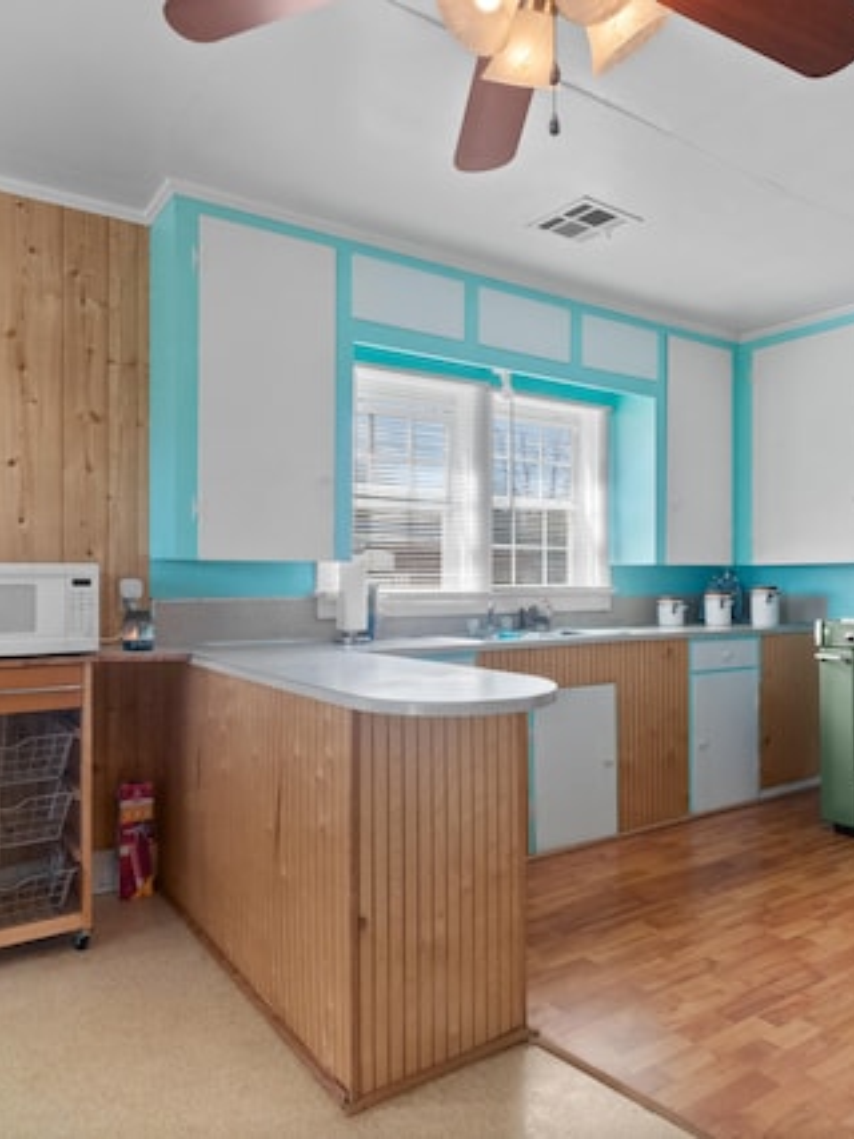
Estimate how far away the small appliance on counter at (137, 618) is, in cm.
289.8
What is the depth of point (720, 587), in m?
4.811
